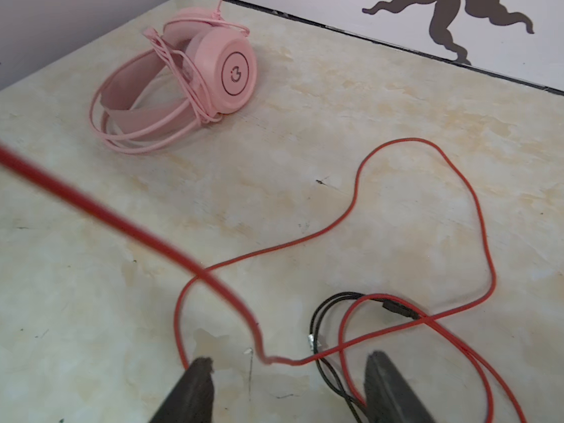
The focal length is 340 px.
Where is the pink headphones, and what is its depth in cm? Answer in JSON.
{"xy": [202, 47], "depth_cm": 40.1}
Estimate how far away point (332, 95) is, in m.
0.478
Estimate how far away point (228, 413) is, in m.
0.249
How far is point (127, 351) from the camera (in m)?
0.281
